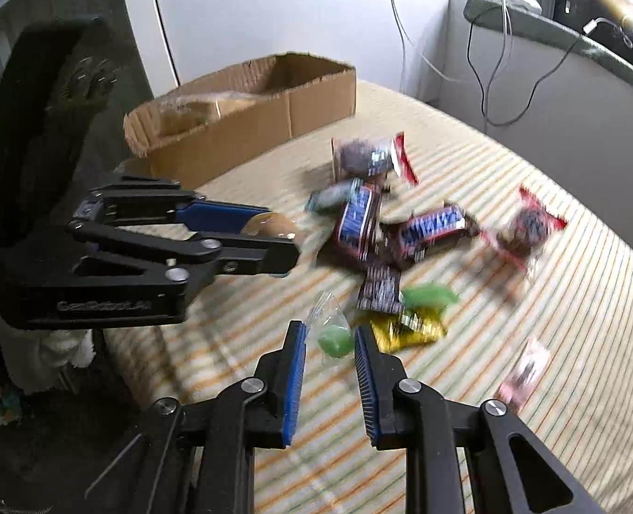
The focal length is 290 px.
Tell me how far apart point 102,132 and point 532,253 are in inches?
24.27

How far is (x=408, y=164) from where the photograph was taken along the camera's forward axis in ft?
0.713

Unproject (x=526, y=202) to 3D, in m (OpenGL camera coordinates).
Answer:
(0.169, 0.044, -0.182)

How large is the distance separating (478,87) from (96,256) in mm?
742

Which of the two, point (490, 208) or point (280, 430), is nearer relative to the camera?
point (280, 430)

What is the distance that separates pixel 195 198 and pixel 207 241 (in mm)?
55

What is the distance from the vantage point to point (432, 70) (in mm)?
556

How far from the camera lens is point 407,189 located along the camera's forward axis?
23.3cm

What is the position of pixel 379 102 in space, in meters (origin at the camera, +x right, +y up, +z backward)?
(0.084, 0.213, -0.345)

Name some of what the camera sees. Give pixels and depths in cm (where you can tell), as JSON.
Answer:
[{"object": "yellow pack", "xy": [406, 330], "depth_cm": 15.0}, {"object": "clear-wrapped green candy", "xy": [335, 339]}]

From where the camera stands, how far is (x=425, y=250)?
0.595 feet

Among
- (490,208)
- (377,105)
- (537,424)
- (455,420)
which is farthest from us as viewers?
(377,105)

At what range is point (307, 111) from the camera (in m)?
0.273

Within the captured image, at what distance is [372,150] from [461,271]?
119mm

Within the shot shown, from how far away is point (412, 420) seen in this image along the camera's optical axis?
6.5 cm

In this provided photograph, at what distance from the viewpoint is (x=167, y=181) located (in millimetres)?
158

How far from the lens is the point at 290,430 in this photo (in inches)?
2.63

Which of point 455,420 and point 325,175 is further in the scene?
point 325,175
